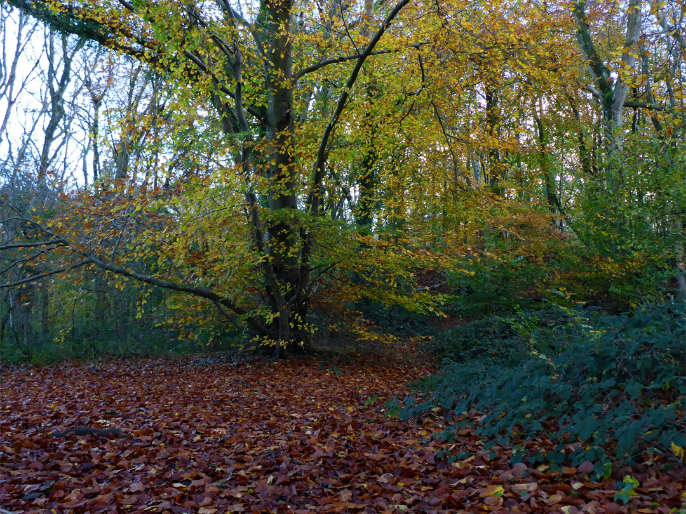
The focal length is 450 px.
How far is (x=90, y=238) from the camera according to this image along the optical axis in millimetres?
7930

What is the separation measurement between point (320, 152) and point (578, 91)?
14237 mm

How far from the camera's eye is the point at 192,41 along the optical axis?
6844 millimetres

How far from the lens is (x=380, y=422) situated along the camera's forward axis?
16.6 feet

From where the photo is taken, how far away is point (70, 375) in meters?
9.80

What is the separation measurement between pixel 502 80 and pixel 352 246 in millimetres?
5135

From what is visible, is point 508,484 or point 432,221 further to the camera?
point 432,221

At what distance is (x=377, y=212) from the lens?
1093cm

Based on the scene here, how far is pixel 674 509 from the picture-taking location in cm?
239

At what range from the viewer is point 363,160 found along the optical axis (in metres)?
12.2

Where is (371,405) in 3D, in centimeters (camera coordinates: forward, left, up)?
(610, -38, -201)

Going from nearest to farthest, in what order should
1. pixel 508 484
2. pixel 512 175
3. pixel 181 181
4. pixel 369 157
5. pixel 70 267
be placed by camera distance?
pixel 508 484 < pixel 70 267 < pixel 181 181 < pixel 369 157 < pixel 512 175

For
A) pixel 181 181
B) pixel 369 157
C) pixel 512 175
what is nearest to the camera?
pixel 181 181

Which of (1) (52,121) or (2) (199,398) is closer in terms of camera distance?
(2) (199,398)

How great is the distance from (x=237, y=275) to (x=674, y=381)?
7.03 m

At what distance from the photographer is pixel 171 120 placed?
7930 mm

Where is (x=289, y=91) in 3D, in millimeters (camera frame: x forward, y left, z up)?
(8945, 1065, 3282)

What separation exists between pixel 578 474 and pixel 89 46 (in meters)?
15.8

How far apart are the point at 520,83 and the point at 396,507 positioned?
7.90 m

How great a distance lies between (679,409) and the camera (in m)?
3.05

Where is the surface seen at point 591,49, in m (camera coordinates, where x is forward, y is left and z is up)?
(10.35, -5.71, 4.77)

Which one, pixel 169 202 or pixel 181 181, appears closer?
pixel 169 202

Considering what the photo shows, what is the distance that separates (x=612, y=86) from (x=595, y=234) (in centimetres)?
414
